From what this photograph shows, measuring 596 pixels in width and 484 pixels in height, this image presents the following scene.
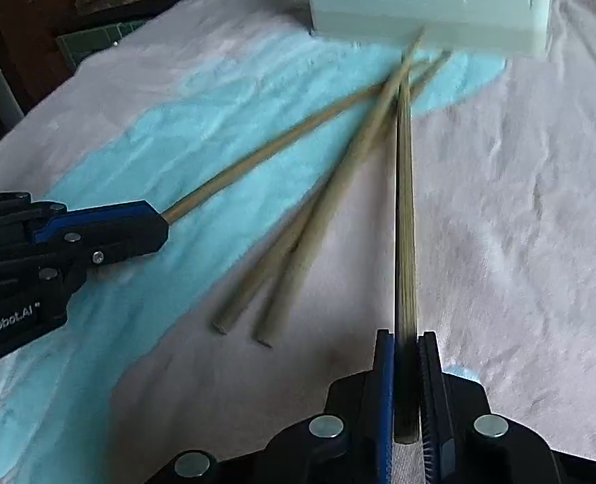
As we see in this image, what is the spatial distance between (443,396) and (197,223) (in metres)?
0.15

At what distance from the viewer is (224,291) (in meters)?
0.18

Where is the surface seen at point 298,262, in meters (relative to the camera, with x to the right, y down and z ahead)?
(0.000, 0.008, 0.173)

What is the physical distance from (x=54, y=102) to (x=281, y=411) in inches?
17.25

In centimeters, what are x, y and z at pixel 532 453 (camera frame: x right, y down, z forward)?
(4.0, 4.0, 6.3)

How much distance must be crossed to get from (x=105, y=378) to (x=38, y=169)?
228 mm

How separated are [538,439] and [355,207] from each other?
0.447 feet

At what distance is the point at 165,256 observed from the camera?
202mm

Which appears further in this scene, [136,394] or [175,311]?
[175,311]

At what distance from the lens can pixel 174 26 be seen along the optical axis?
1.500 ft

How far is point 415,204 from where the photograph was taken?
0.595 feet

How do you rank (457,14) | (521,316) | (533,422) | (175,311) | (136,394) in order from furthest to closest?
(457,14)
(175,311)
(136,394)
(521,316)
(533,422)

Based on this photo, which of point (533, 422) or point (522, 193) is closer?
point (533, 422)

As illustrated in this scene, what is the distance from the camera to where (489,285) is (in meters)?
0.15

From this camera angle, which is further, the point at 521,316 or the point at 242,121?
the point at 242,121

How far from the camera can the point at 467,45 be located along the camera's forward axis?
0.26 m

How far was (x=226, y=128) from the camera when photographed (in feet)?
0.86

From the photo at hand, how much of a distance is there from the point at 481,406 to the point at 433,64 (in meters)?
0.24

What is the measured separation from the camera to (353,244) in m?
0.18

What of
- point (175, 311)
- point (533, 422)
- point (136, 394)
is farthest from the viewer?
point (175, 311)

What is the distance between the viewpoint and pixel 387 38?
0.29 meters

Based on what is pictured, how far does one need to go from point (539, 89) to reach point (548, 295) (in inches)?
5.86

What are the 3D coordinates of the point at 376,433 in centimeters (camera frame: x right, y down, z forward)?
(1.4, 3.8, 7.8)
